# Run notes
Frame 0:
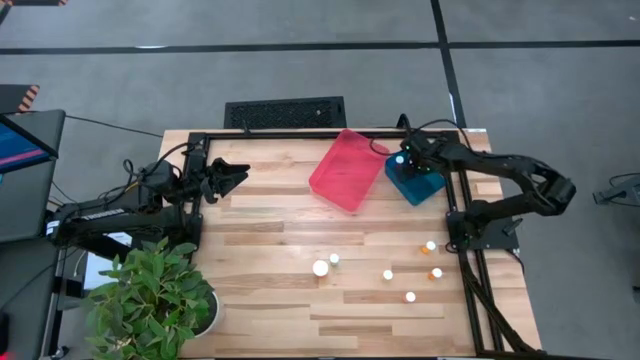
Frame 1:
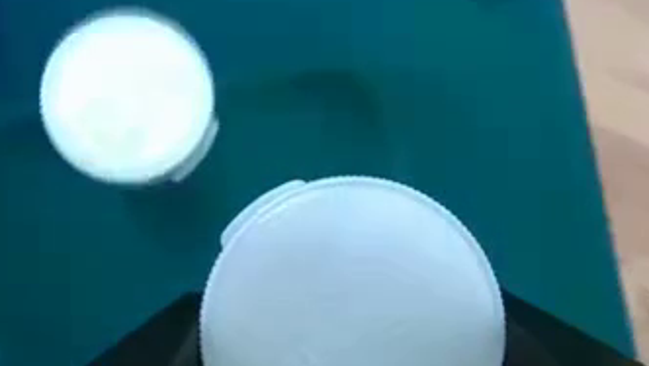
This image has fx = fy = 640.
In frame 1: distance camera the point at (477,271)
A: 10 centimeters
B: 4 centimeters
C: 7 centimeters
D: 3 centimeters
A
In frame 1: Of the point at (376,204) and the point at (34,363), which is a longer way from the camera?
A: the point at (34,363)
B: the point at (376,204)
A
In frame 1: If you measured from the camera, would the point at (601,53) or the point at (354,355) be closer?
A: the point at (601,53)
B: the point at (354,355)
B
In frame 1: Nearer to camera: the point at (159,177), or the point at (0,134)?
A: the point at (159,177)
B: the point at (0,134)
A
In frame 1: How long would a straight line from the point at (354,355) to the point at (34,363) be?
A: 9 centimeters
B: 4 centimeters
A
